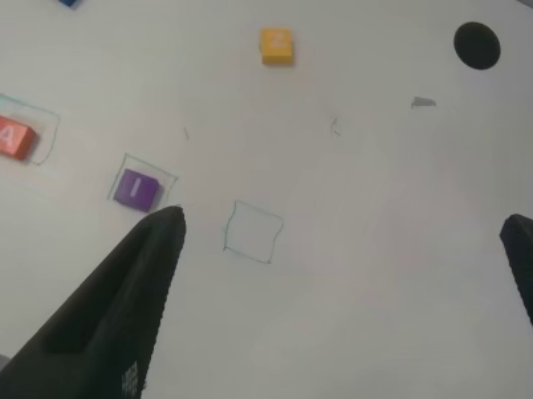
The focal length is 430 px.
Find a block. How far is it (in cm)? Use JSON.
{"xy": [8, 137], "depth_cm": 36.9}
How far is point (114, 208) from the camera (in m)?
0.393
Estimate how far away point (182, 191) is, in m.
0.407
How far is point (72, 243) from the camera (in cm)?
38.2
